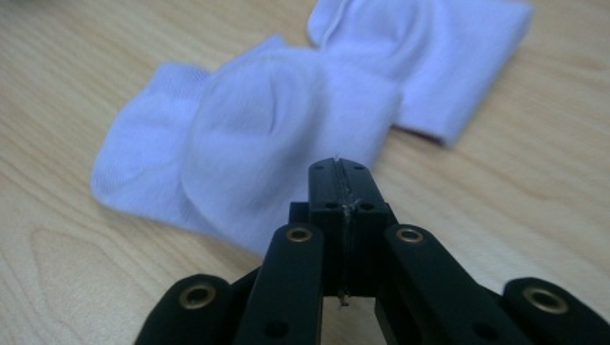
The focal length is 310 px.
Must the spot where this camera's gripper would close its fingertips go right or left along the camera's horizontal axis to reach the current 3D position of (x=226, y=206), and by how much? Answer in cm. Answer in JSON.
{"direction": "left", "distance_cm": 3.6}

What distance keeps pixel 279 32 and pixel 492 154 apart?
120mm

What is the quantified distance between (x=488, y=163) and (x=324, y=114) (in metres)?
0.077

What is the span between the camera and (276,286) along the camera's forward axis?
0.056 metres

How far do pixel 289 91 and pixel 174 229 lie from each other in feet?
0.213

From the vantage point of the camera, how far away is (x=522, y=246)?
0.117 m

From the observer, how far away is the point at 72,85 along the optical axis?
0.473 feet

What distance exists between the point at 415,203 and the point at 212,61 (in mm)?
116

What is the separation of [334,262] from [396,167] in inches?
2.62

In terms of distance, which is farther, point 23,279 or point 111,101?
point 111,101

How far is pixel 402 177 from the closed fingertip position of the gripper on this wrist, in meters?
0.035

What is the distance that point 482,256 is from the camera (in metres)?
0.114

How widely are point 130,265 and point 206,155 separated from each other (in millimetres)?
47

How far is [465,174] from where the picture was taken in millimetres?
130

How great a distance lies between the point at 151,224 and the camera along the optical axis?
0.377 ft

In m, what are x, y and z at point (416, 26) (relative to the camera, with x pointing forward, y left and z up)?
(0.144, -0.052, 0.068)

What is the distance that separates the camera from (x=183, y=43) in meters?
0.159

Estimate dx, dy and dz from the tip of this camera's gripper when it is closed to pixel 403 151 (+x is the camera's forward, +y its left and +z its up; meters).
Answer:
(0.022, -0.034, 0.015)

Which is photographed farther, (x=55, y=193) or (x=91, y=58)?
(x=91, y=58)

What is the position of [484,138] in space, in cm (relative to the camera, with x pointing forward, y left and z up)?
(13.9, -8.0, 1.5)

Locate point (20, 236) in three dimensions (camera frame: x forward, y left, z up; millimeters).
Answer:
(111, 102, -23)

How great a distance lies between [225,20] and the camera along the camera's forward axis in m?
0.169

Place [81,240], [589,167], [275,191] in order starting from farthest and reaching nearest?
[589,167], [81,240], [275,191]

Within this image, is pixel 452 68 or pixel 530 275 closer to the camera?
pixel 530 275

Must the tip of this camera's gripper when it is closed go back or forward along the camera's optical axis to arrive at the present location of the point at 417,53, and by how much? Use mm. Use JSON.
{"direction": "forward", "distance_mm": 30}

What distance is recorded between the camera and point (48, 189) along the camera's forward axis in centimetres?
12.0

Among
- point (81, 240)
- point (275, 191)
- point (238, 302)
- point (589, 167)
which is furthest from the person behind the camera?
point (589, 167)
